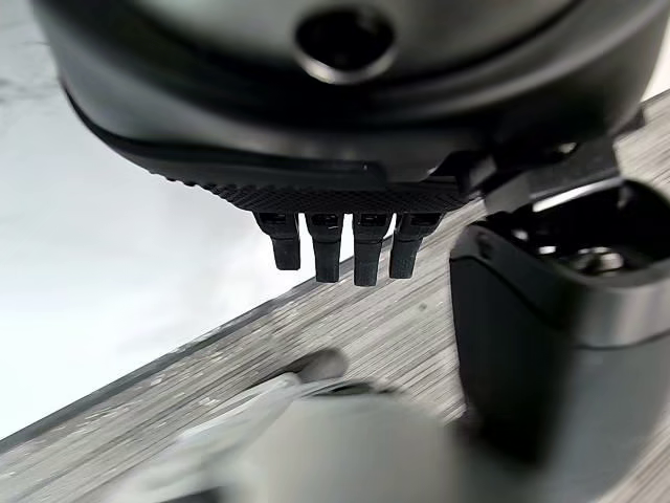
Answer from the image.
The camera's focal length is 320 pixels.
* **the point at (x=364, y=309) camera range:** 61.1 centimeters.
* **depth of the point at (x=470, y=366):** 8.8 centimeters.
* **estimated depth of the point at (x=287, y=440):** 13.1 centimeters.
* **camera-nearest of the point at (x=616, y=378) and the point at (x=281, y=362):** The point at (x=616, y=378).
* **the point at (x=436, y=451) depth:** 10.0 centimeters.
